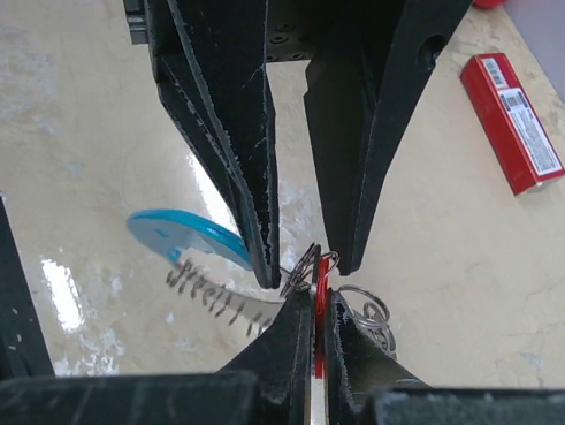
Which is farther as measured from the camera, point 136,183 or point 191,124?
point 136,183

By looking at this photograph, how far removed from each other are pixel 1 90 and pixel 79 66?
0.082 metres

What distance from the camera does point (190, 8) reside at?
92mm

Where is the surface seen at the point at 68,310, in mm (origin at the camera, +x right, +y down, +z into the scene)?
(-200, 92, 434)

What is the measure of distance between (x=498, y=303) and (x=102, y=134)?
47.7cm

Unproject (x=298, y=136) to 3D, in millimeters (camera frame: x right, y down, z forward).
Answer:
(20, -88, 537)

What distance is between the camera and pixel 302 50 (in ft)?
0.523

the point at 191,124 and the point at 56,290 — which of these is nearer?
the point at 191,124

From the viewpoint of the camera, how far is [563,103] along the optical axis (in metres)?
0.620

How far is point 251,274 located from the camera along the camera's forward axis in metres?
0.469

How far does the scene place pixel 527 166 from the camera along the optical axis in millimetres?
523

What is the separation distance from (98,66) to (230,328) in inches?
12.98

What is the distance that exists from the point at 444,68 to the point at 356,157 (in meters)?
0.547

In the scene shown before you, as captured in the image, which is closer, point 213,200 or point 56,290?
point 56,290

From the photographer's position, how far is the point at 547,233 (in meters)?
0.538

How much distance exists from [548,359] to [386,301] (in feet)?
0.662

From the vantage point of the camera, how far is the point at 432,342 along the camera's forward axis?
0.466 m

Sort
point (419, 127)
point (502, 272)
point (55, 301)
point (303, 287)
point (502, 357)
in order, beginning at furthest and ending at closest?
point (419, 127) → point (502, 272) → point (502, 357) → point (55, 301) → point (303, 287)

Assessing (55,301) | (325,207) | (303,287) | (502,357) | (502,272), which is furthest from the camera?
(502,272)

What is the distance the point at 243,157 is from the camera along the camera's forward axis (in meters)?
0.120

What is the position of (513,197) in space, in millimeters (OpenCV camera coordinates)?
(292, -20, 550)

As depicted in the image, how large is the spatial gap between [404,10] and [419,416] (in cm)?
9.6

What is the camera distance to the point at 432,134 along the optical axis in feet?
1.859
